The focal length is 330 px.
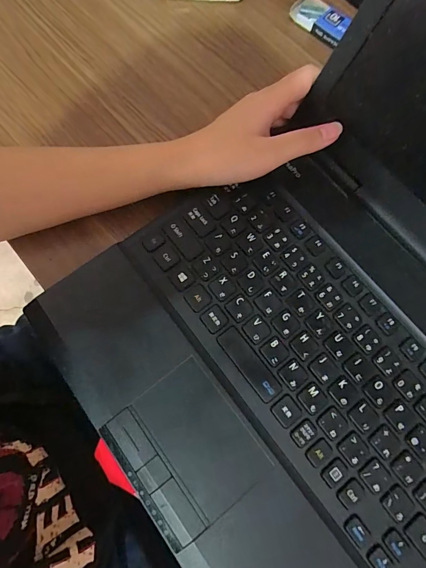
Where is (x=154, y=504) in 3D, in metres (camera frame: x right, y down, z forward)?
(-0.037, 0.134, 0.210)

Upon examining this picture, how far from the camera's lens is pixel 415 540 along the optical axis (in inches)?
8.51

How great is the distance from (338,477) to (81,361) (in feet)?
0.598

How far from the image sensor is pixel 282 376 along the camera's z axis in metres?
0.232

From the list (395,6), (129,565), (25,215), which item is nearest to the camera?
(395,6)

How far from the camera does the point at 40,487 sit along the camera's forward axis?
32.2 centimetres

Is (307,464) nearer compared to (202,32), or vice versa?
(307,464)

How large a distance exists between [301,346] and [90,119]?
277mm

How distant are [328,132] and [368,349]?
0.154 meters

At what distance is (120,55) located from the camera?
322mm

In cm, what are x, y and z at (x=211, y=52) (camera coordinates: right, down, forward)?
(-0.3, -24.7, 34.3)

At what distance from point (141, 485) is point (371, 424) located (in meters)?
0.152

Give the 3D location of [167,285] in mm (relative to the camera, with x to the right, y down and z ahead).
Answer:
(-34, 0, 243)

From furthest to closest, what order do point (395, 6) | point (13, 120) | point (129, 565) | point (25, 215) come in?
1. point (129, 565)
2. point (13, 120)
3. point (25, 215)
4. point (395, 6)

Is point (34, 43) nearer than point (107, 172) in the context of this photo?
No

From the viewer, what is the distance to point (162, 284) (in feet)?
0.798

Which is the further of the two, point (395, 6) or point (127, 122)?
point (127, 122)

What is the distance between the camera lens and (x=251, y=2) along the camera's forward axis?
34.3cm

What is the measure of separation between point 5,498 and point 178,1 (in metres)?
0.524

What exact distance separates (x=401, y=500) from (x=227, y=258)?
7.37 inches

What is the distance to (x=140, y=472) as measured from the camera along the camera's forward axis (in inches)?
8.36

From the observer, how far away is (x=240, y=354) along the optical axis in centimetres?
23.3

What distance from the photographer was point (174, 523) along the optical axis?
208 millimetres
